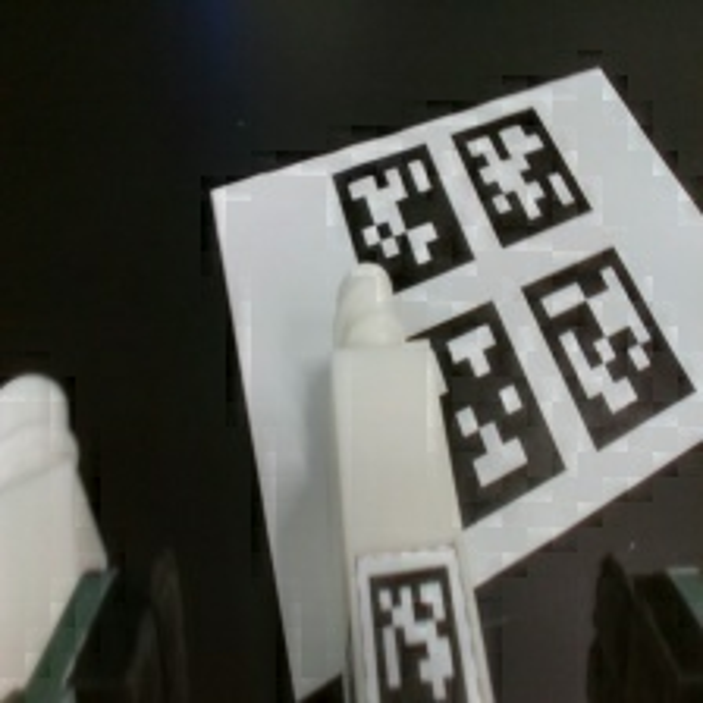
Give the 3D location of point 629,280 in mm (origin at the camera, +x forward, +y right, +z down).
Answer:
(209, 114, -15)

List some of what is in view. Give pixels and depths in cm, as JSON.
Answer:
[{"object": "marker board", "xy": [472, 252], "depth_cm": 21.0}]

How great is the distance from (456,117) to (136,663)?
215 mm

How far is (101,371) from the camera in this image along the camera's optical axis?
17.5 cm

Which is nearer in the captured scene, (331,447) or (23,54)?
(331,447)

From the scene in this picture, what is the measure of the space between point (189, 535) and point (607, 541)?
133mm

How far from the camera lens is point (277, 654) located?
14.1cm

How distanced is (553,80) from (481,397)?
13.7cm

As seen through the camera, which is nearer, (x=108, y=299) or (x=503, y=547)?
(x=503, y=547)

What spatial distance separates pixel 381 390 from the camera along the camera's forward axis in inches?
5.56

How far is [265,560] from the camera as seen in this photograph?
0.152 m

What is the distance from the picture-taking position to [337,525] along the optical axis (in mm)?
157

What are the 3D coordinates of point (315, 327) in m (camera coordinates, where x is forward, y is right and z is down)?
(0.189, -0.016, -0.004)

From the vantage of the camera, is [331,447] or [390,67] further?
[390,67]

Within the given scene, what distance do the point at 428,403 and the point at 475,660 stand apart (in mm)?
41

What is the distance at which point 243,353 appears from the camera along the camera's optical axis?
0.597ft

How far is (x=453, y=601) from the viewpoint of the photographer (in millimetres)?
119

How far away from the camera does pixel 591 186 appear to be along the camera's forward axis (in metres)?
0.232
